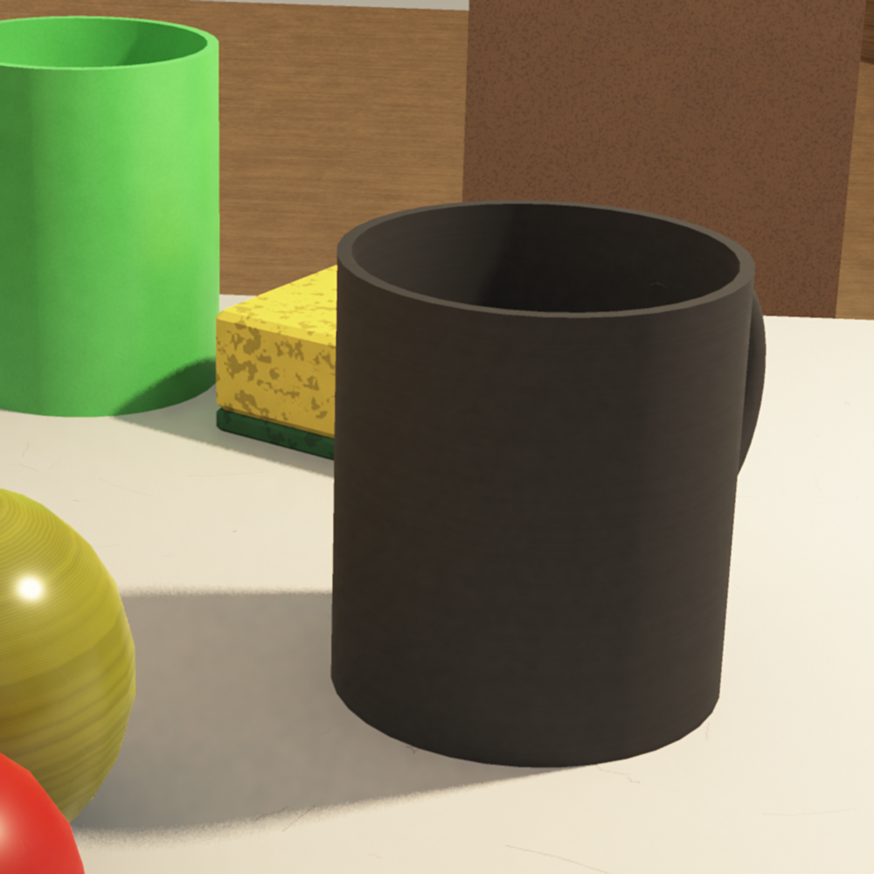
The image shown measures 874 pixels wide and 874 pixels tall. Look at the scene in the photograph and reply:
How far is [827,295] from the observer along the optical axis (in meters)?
1.743

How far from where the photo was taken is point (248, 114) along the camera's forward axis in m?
3.846

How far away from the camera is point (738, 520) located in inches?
22.73

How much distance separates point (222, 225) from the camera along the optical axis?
10.452ft

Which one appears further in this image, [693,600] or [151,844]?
[693,600]

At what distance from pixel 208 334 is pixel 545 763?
0.779 ft

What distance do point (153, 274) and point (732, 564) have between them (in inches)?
7.28

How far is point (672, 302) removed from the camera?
490 mm

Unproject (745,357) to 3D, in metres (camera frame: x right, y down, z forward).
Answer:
(0.062, -0.016, 0.454)

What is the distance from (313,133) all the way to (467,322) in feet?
10.975

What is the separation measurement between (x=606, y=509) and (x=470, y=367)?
39 millimetres

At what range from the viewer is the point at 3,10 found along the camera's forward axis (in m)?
4.673

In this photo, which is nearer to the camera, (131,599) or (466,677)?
(466,677)

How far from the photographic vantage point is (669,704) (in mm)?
460

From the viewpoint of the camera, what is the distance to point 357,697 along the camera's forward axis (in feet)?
1.542

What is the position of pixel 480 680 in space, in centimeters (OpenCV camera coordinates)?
(0.9, 4.8, 44.8)

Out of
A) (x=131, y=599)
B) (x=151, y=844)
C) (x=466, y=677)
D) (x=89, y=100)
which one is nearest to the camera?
(x=151, y=844)

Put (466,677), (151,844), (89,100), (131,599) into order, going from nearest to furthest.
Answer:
1. (151,844)
2. (466,677)
3. (131,599)
4. (89,100)

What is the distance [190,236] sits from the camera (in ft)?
2.078

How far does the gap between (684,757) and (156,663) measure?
117mm

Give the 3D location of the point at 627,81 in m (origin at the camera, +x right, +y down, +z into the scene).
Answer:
(0.142, -0.266, 1.690)

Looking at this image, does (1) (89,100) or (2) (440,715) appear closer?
(2) (440,715)

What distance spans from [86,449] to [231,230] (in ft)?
8.449
